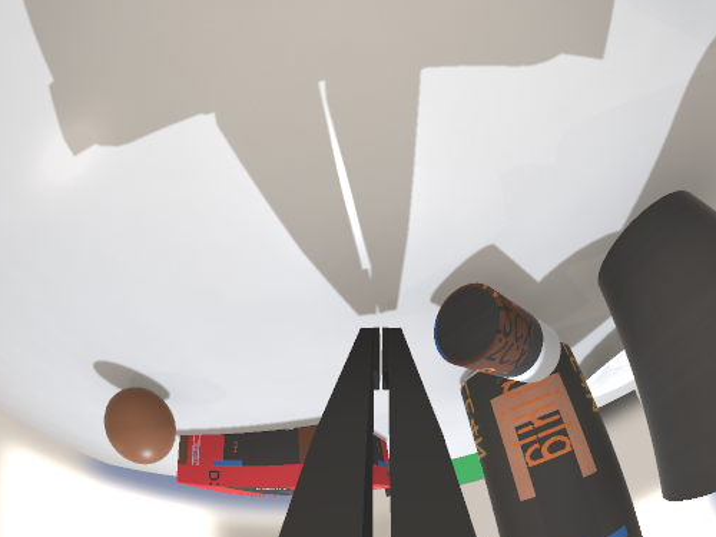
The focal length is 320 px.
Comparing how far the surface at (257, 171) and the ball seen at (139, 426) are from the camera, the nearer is the surface at (257, 171).
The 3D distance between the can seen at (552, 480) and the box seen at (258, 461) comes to 0.180 meters.
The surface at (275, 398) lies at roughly 0.154 meters from the camera.
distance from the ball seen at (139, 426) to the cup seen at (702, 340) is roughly 0.220 meters
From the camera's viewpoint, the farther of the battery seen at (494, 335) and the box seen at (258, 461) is the box.
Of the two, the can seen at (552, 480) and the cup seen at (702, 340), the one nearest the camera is the cup.
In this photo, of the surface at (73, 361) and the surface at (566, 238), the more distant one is the surface at (73, 361).
